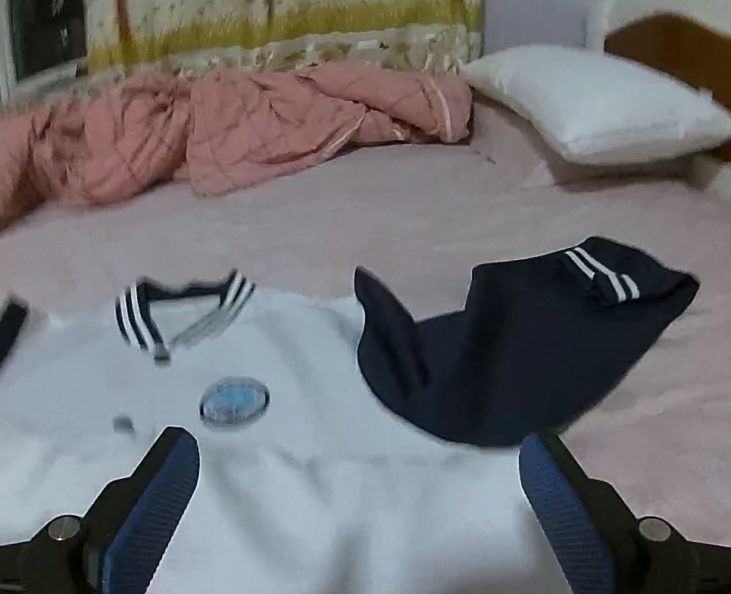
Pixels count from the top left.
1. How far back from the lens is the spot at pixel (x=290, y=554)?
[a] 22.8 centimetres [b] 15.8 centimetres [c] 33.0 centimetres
a
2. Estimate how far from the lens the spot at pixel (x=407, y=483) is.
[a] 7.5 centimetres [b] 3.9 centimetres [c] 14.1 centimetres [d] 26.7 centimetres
d
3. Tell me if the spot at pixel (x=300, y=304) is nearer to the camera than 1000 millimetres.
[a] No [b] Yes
b
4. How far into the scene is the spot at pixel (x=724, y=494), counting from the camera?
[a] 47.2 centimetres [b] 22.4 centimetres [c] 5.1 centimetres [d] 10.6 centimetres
b
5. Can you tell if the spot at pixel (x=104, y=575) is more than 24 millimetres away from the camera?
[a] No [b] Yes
b
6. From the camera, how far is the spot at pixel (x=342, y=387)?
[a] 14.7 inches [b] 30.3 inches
a
